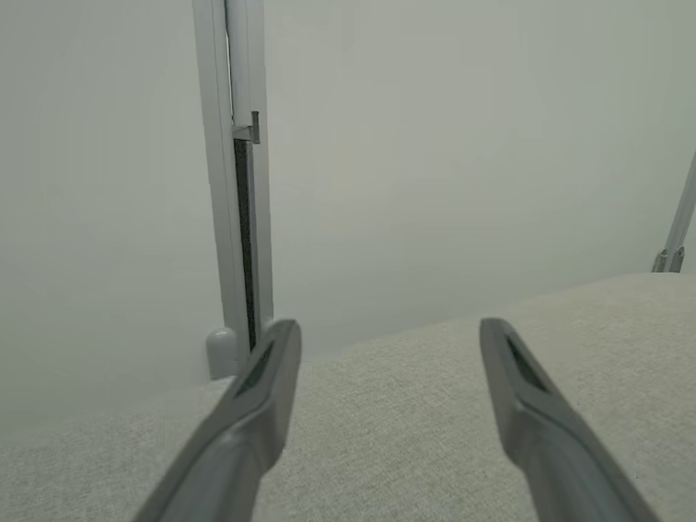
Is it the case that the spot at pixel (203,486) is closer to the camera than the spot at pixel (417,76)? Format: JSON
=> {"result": true}
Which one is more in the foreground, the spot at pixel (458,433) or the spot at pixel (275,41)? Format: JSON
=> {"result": "spot at pixel (458,433)"}
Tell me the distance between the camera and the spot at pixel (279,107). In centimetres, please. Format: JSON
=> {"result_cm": 55.7}
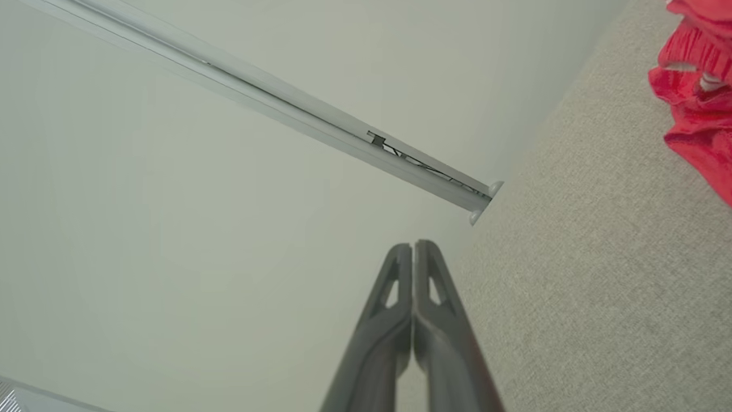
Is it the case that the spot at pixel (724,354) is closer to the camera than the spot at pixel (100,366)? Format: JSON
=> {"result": true}
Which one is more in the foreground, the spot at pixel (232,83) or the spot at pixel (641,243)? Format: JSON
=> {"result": "spot at pixel (641,243)"}
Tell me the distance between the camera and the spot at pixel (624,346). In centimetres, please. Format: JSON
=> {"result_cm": 19.1}
